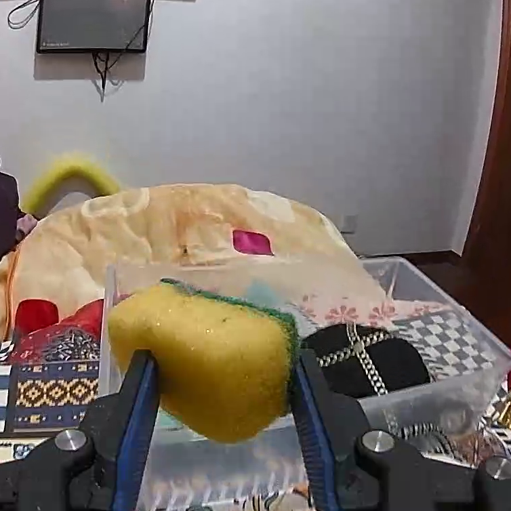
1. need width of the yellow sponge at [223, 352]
Close to 37 mm.
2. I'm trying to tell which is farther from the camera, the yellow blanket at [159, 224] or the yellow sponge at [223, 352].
The yellow blanket is deeper.
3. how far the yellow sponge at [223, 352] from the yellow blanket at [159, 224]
They're about 755 mm apart.
